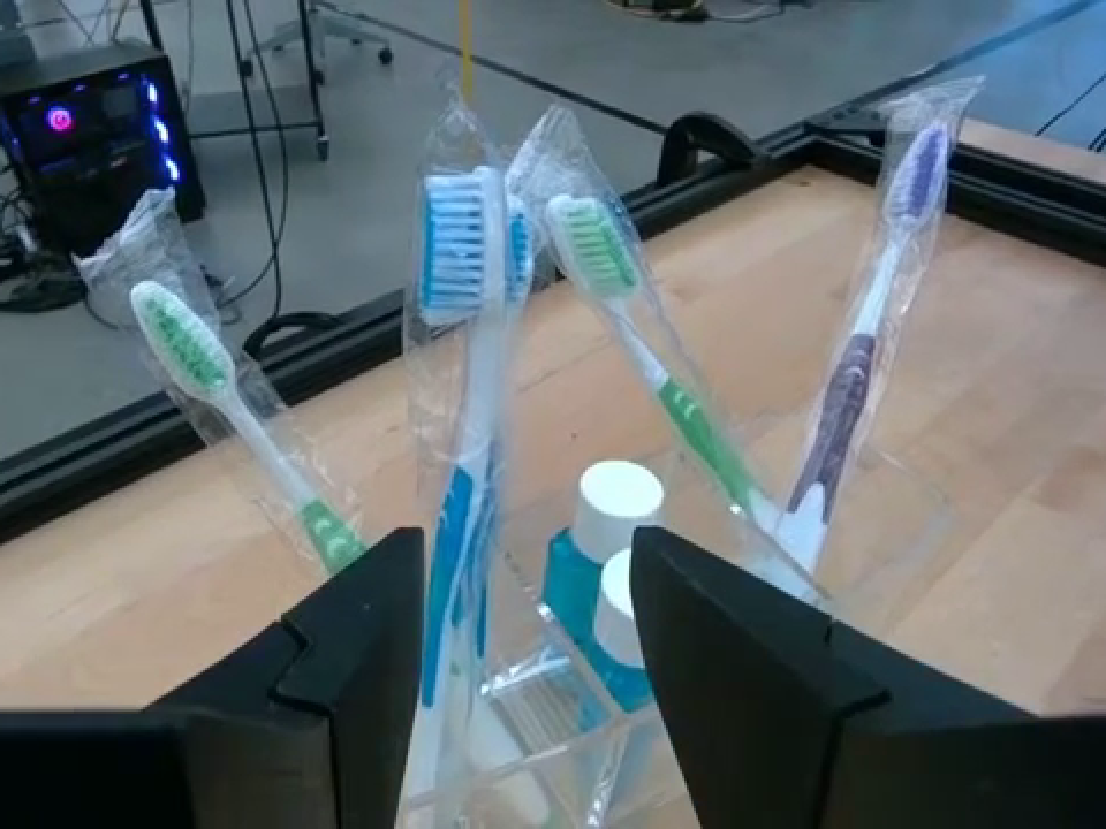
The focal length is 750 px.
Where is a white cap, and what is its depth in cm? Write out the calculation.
Position in the image: (620, 491)
Edges: (577, 505), (659, 519)
Size in the image = √((659 - 577)² + (519 - 505)²) = 83 px
Real size ≈ 2.1 cm
Distance from the camera = focal length · real size / size in the image = 750 · 2.1 / 83 = 19.0 cm
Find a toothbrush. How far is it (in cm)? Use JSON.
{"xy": [190, 353], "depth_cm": 16.7}
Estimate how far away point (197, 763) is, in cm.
3.7
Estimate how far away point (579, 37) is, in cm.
349.3
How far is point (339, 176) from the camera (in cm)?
244.5
